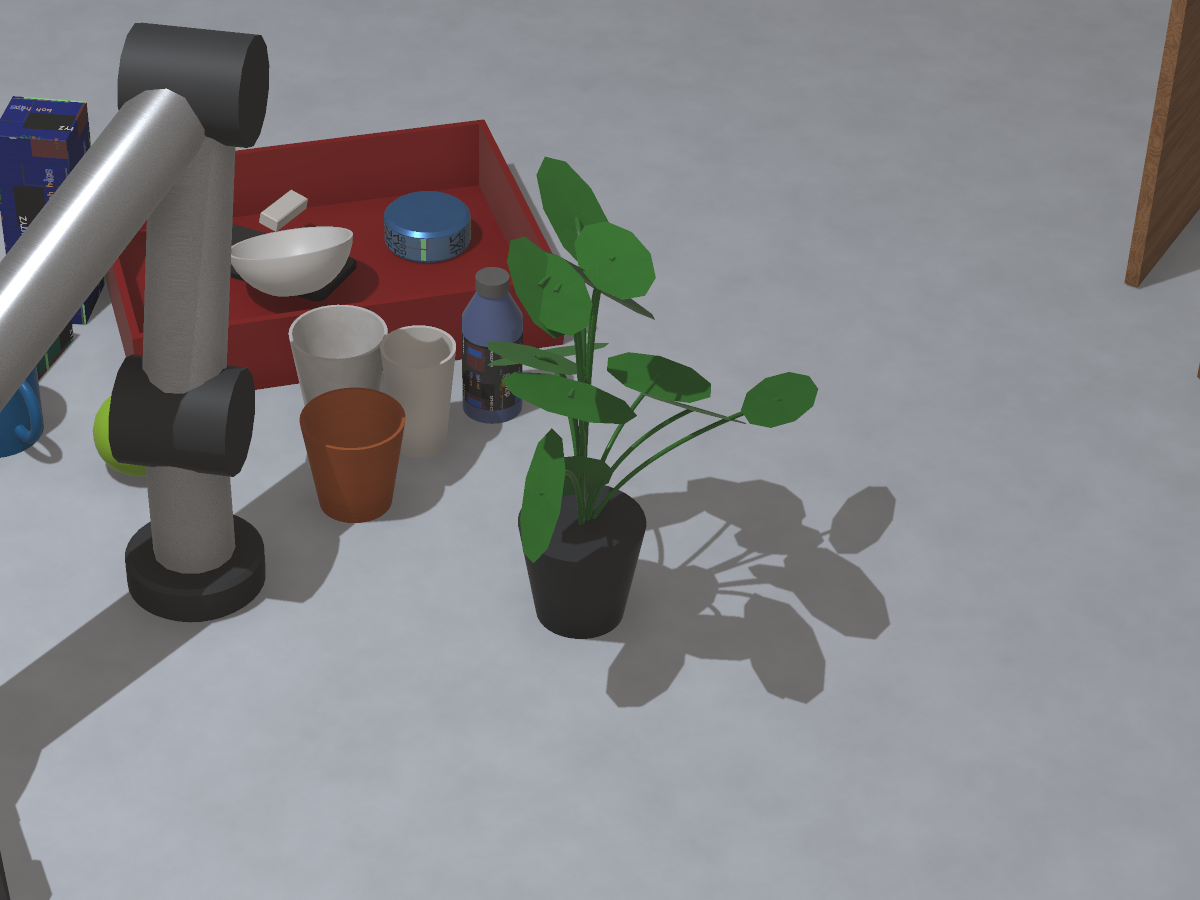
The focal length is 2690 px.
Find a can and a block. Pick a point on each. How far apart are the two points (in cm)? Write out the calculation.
Can: at (427, 226), depth ~ 262.6 cm
Block: at (283, 210), depth ~ 261.0 cm
Gap in the image plane ~ 13.9 cm
Depth gap = 262.6 - 261.0 = 1.6 cm
Straight-line distance = sqrt(gap in the image plane**2 + depth gap**2) = sqrt(13.9**2 + 1.6**2) = 14.0 cm
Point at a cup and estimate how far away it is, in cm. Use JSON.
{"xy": [337, 349], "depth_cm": 243.2}
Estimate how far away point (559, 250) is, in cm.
266.7
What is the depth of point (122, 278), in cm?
247.4
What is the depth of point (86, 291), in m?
1.99
